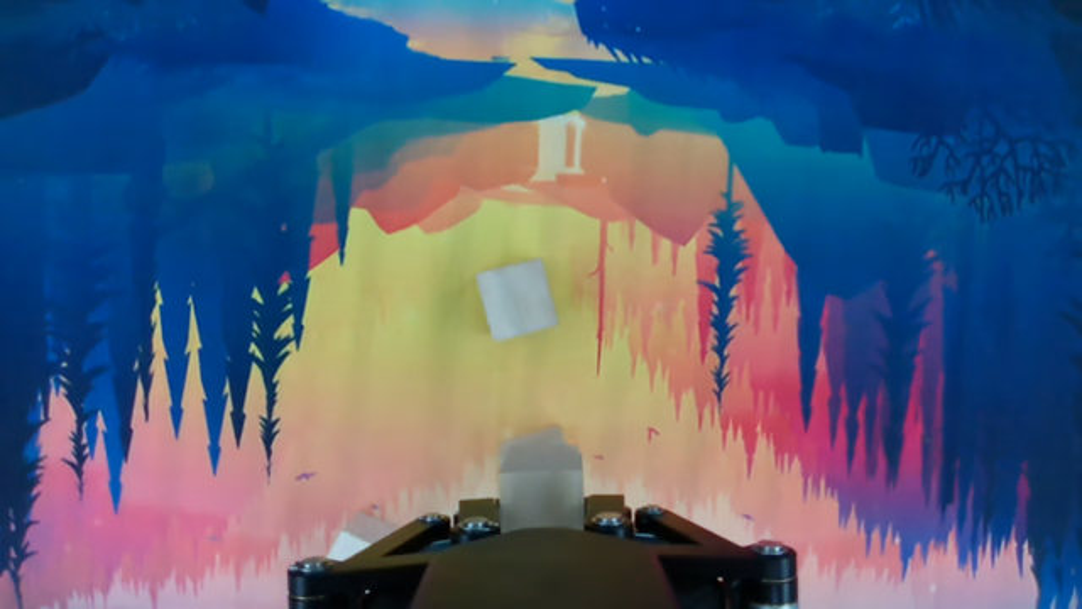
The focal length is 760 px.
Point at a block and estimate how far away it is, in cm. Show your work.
Location: (516, 296)
Opposite edges: (508, 265), (526, 334)
Size in the image = sqrt((526 - 508)^2 + (334 - 265)^2) = 71 px
Real size ≈ 3.1 cm
Distance from the camera = focal length * real size / size in the image = 760 * 3.1 / 71 = 33.2 cm
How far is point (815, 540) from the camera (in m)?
0.369
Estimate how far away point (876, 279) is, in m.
0.362
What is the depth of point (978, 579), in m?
0.375
